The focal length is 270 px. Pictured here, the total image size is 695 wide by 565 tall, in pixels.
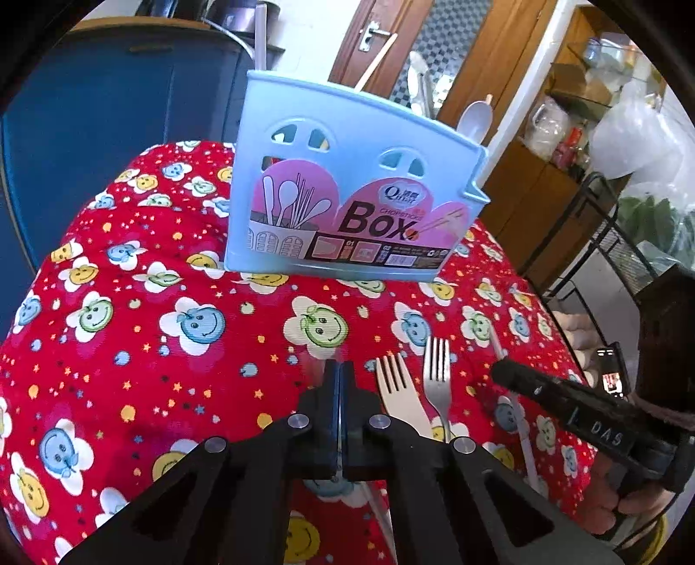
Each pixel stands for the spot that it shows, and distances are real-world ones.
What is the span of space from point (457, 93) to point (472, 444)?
144.7 cm

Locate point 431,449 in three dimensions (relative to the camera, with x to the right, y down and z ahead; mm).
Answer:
(26, 44, 66)

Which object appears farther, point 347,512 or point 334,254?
point 334,254

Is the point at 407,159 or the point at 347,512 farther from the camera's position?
the point at 407,159

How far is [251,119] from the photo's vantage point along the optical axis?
0.358ft

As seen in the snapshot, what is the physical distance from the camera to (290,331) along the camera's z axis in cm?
15.4

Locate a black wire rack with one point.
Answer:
(608,243)

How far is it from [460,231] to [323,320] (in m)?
0.13

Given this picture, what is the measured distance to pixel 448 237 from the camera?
0.659 feet

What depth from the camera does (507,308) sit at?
0.810 feet

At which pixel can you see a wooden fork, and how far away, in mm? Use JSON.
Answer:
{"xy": [398, 391], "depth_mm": 155}

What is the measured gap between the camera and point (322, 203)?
0.15 metres

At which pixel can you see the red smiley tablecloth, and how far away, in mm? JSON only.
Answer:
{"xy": [130, 347], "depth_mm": 112}

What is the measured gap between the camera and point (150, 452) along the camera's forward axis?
86mm

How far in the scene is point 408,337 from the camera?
18.7 cm

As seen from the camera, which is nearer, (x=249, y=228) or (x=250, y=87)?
(x=250, y=87)

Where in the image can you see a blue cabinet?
(108,108)

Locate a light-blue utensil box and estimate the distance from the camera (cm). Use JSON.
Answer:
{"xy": [347, 208], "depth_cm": 15.5}

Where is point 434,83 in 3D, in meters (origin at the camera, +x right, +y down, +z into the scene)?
(0.438, -1.018, 0.919)

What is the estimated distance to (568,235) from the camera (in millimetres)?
593

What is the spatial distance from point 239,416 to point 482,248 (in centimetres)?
38.3

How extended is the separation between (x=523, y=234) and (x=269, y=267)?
39.54 inches
